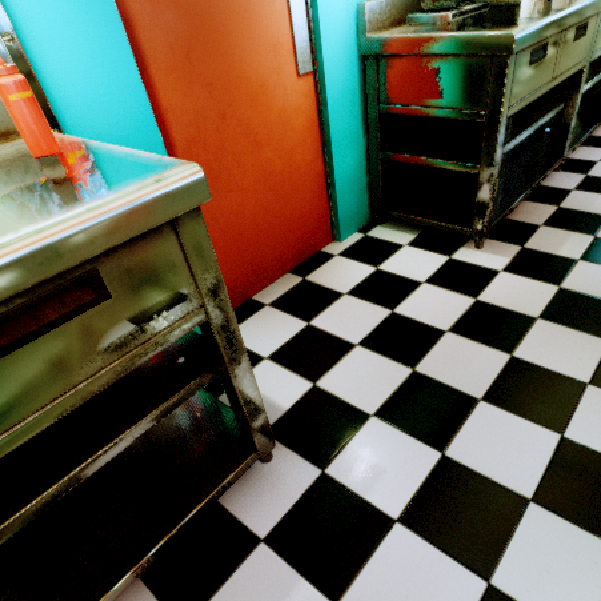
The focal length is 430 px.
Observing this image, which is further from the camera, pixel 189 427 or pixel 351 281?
pixel 351 281

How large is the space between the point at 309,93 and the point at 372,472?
207 centimetres

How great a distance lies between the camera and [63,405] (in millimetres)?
978

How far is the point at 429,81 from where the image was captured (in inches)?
96.6

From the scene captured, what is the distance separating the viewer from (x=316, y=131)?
8.76ft

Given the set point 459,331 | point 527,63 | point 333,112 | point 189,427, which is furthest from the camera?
point 333,112

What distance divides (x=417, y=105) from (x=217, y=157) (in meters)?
1.22

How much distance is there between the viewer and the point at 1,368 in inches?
34.3

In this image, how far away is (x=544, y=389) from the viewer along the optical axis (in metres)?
1.73

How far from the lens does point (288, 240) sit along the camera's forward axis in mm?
2765

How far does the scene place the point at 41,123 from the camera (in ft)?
4.08

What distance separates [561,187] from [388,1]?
186 cm

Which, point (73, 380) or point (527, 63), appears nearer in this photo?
point (73, 380)

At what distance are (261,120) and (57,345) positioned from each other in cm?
178

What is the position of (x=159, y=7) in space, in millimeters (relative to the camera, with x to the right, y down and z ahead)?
(-538, -1126, 1853)

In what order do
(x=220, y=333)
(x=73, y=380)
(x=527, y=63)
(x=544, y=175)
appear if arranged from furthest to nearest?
(x=544, y=175) → (x=527, y=63) → (x=220, y=333) → (x=73, y=380)

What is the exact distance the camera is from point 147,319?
1.07 metres

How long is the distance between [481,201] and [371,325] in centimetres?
105

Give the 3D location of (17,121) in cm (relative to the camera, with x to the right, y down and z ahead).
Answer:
(-72, -45, 122)

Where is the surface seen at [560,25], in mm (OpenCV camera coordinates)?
(1436, -1488, 2414)

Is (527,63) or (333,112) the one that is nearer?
(527,63)

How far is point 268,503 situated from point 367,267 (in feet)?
5.45

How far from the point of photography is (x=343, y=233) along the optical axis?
10.1ft
